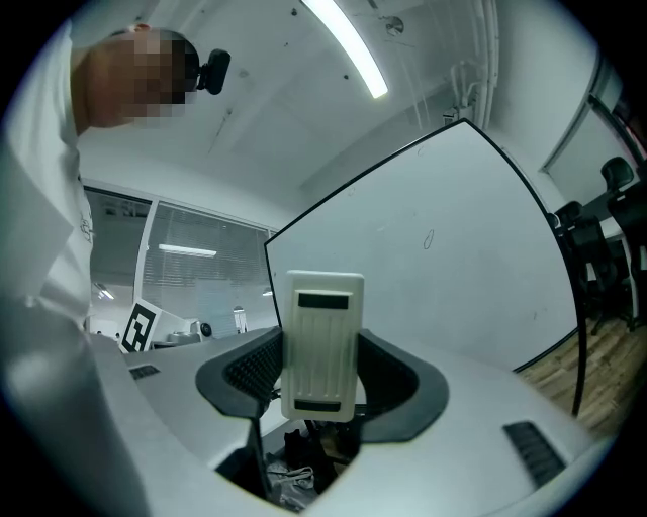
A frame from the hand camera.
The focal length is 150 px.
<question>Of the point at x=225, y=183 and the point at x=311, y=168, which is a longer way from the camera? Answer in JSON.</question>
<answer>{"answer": "point at x=311, y=168"}</answer>
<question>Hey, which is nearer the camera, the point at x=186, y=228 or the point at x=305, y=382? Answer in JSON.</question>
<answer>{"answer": "point at x=305, y=382"}</answer>
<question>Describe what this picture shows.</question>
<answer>A fisheye view in an office-like room shows a gripper holding a pale rectangular object in front of a black-framed whiteboard, with a person at the left and dark chairs at the right.</answer>
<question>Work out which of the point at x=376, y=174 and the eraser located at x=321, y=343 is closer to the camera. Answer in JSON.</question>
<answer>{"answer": "eraser located at x=321, y=343"}</answer>
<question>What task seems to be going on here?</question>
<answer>Someone seems to be about to wipe a mark off a whiteboard using a gripper.</answer>
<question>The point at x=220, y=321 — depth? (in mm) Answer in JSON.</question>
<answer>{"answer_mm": 1057}</answer>
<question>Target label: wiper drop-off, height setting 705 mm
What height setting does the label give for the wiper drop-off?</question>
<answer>705 mm</answer>
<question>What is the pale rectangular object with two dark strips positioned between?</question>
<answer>It is between the two black jaws of the gripper.</answer>
